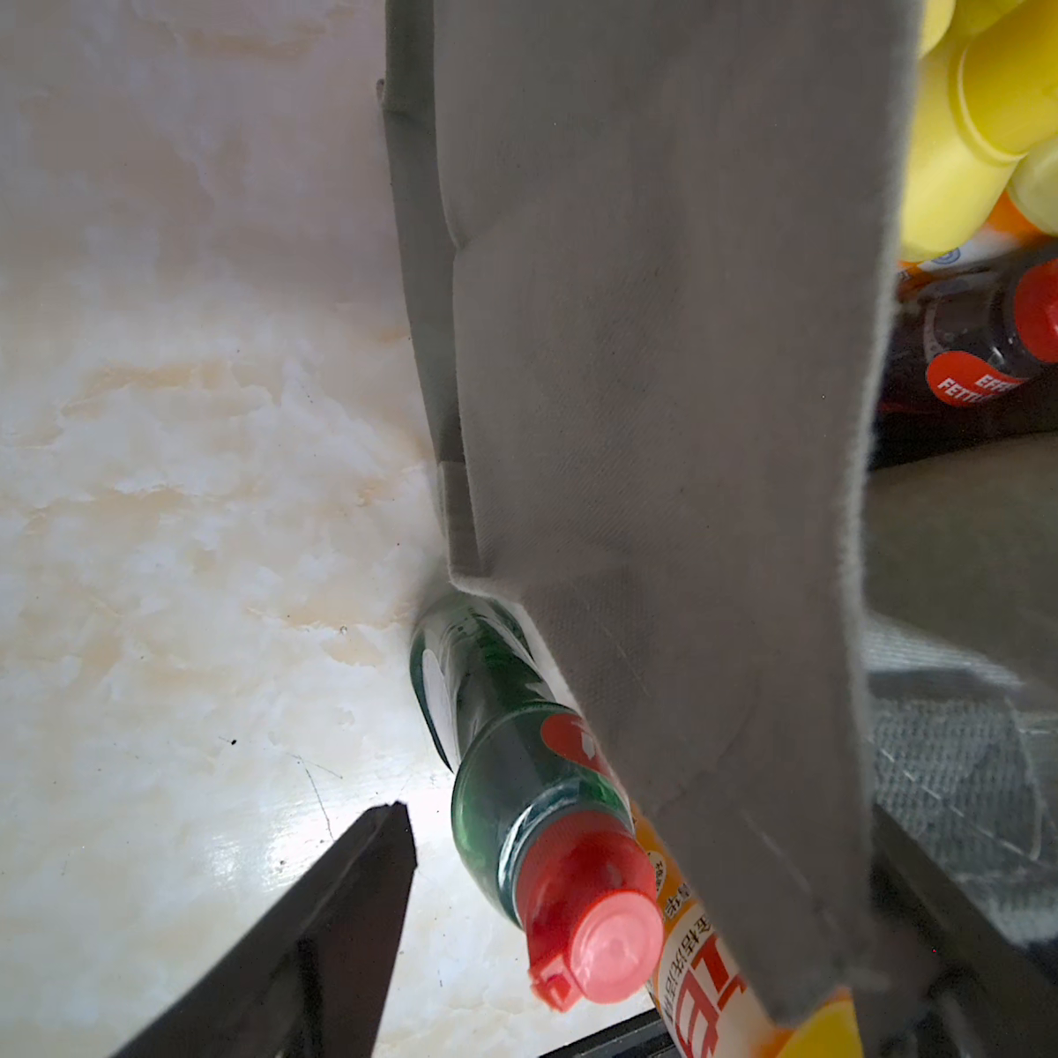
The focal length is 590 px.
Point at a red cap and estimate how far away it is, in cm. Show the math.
Position in the image: (585, 875)
Opposite edges: (519, 920), (653, 897)
Apparent size = √((653 - 519)² + (920 - 897)²) = 136 px
True size ≈ 2.9 cm
Depth = focal length · true size / apparent size = 590 · 2.9 / 136 = 12.6 cm
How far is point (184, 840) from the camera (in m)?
0.26
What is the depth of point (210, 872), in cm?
26.5
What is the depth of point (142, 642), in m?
0.25
